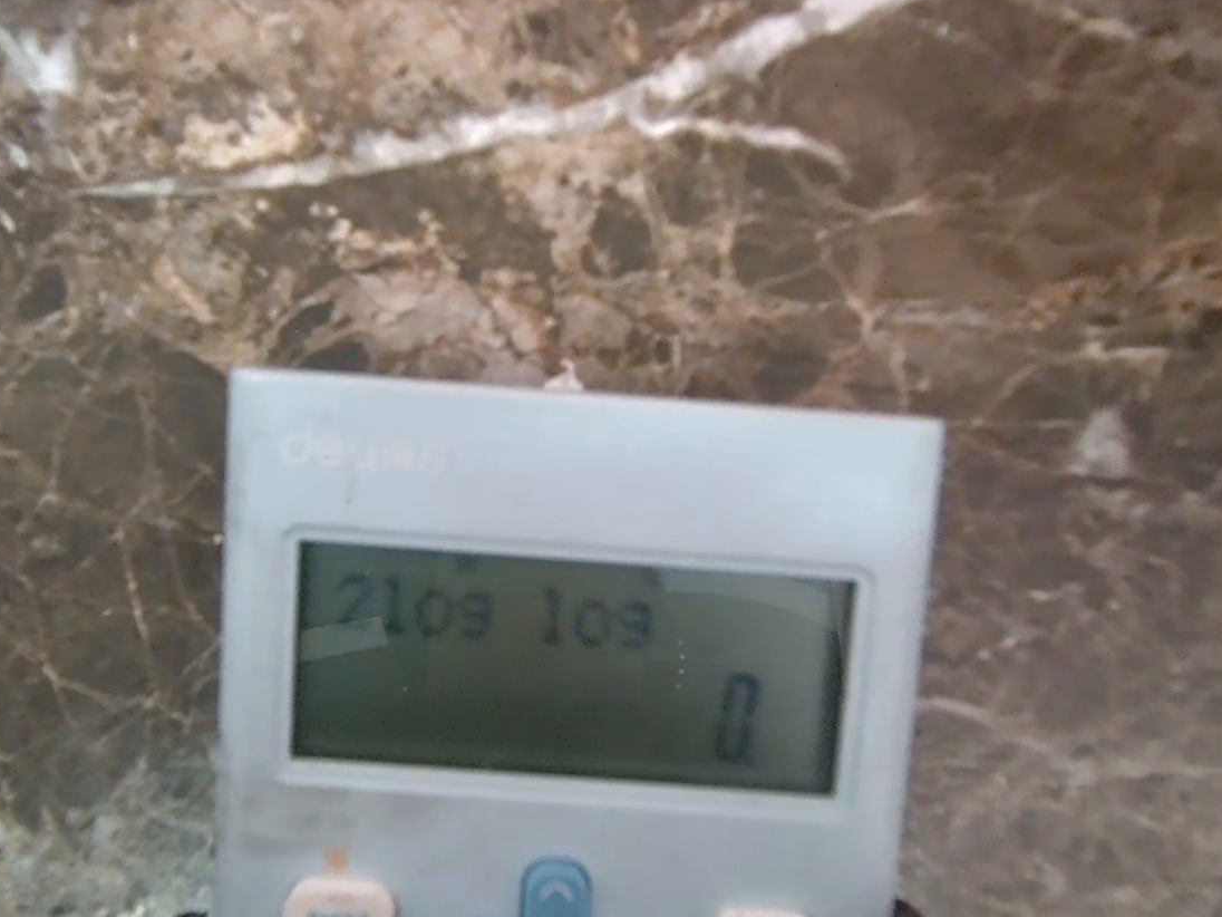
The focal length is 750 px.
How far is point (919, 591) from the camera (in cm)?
7.6
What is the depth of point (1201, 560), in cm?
9.4
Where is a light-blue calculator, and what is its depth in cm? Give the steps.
Pixel: (565, 476)
Opposite edges: (218, 749), (905, 789)
Size in pixels = √((905 - 218)² + (789 - 749)²) = 688 px
Actual size ≈ 7.1 cm
Depth = focal length × actual size / size in pixels = 750 × 7.1 / 688 = 7.7 cm
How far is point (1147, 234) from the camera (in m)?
0.09
